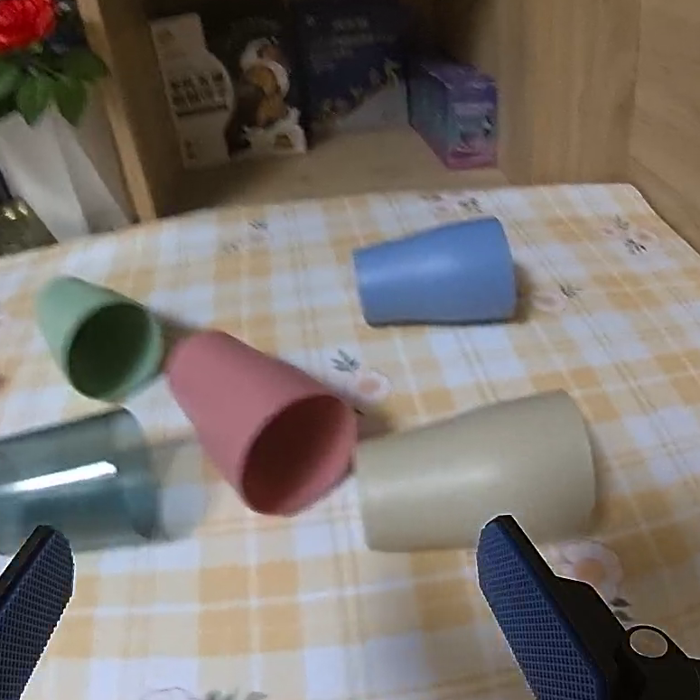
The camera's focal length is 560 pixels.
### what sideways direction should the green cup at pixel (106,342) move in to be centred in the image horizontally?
right

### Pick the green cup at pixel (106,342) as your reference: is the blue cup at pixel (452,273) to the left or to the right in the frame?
right

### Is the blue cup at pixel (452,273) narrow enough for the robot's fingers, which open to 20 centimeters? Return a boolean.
true

